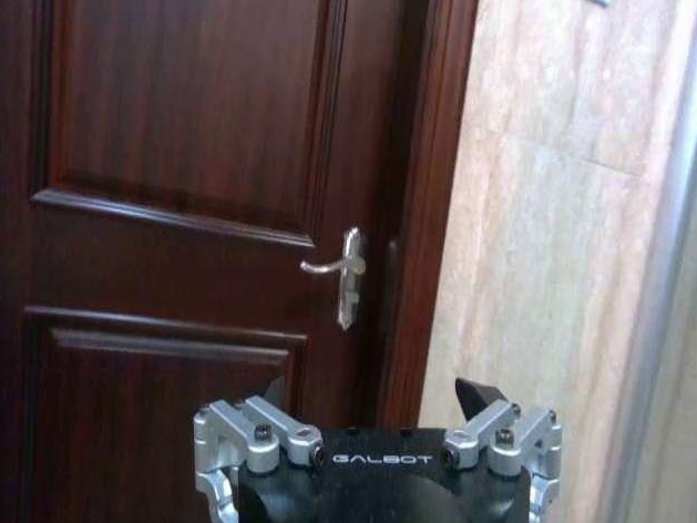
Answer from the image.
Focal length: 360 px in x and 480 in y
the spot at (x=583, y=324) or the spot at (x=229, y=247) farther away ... The spot at (x=583, y=324).
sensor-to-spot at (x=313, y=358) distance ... 0.67m.
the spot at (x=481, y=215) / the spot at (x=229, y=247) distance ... 0.44m.
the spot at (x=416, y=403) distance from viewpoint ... 0.61m.
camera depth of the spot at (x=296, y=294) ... 0.65m.
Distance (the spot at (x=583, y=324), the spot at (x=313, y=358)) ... 0.54m.
